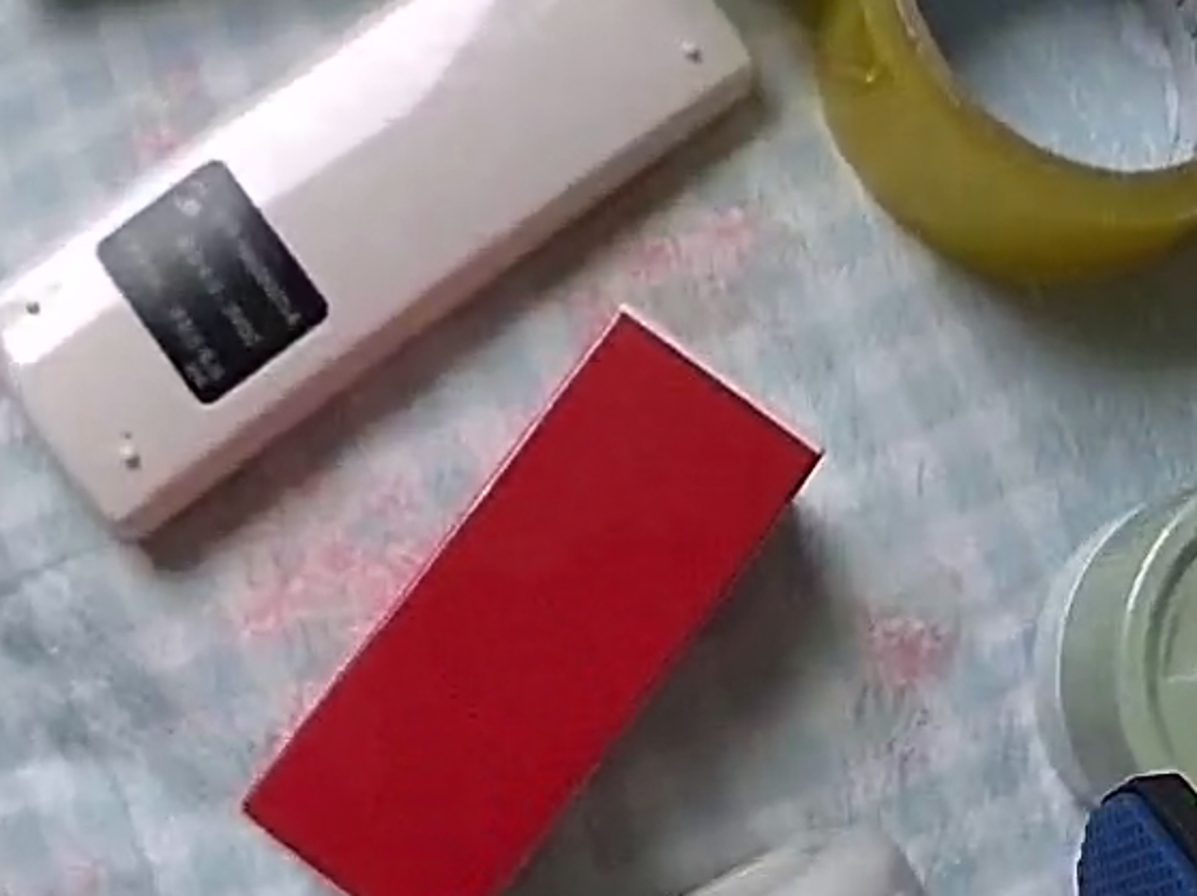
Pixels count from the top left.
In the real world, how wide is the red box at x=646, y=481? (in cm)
Approx. 3.9 centimeters

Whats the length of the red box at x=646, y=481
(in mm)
Approx. 99 millimeters

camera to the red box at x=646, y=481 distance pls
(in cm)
Approx. 20.4 centimeters

